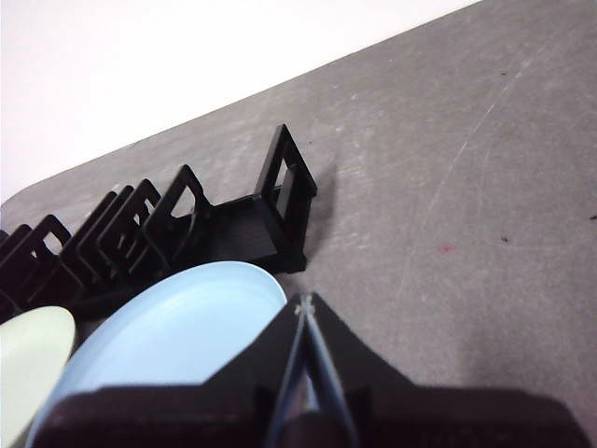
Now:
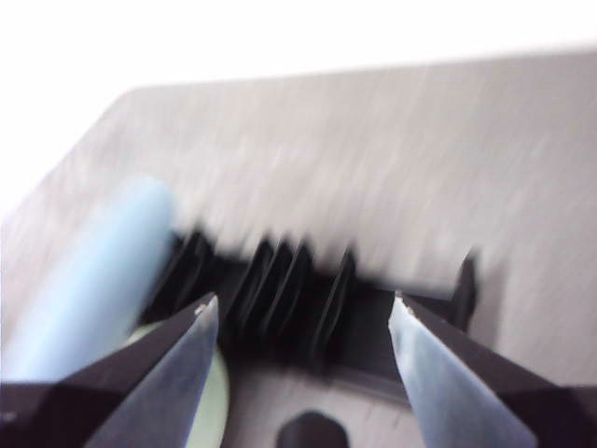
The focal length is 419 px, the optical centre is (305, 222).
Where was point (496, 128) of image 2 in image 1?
[324, 97]
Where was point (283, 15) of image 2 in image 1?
[145, 82]
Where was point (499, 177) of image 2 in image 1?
[328, 119]
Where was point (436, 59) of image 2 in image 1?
[277, 81]
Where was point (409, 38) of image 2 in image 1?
[253, 74]
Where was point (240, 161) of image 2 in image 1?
hidden
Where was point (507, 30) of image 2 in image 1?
[323, 46]
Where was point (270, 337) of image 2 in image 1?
[105, 250]
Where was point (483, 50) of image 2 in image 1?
[311, 65]
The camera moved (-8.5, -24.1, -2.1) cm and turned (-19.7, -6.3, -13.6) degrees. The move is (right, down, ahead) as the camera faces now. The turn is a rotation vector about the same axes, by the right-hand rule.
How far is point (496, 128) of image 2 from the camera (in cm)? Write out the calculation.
Same point in image 1: (324, 97)
Lens distortion: small
Without the rotation = (324, 97) rotated by (19.7, 6.3, 13.6) degrees = (433, -72)
Shift in y = -72 - 128 = -200 px
Pixels from centre = -72 - 222 = -294 px
Depth = (focal length * move down - pixels from centre * move ahead) / shift = (419 * (-24.1) - (-294) * (-2.1)) / (-200) = (-10097.9 - 617.4) / (-200) = -10715.3 / (-200) = 53.6 cm
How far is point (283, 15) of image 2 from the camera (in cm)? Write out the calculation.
Same point in image 1: (145, 82)
Lens distortion: small
Without the rotation = (145, 82) rotated by (19.7, 6.3, 13.6) degrees = (230, -135)
Shift in y = -135 - 15 = -150 px
Pixels from centre = -135 - 222 = -357 px
Depth = (focal length * move down - pixels from centre * move ahead) / shift = (419 * (-24.1) - (-357) * (-2.1)) / (-150) = (-10097.9 - 749.7) / (-150) = -10847.6 / (-150) = 72.3 cm
